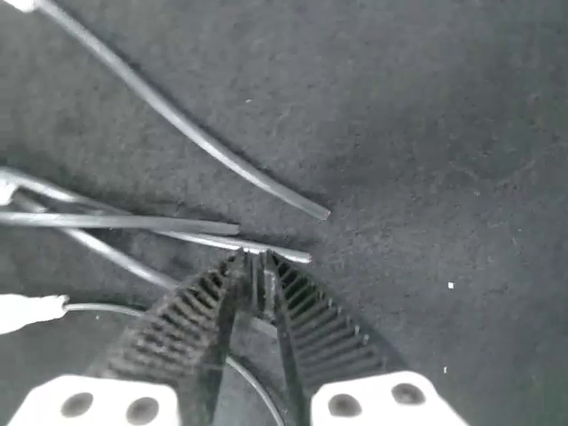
> Estimate depth: the point at x=512, y=359. Use inches.
6.5
> What is the range offset of the point at x=185, y=260 behind the point at x=222, y=19? Use inches.
1.0
> Which is the far one, the point at x=177, y=382 or the point at x=361, y=216?
point at x=361, y=216
> Tell me the distance from the camera to the point at x=509, y=194. Use inches.
5.8
> What's the camera depth reading for the point at x=359, y=177? Use inches.
6.0
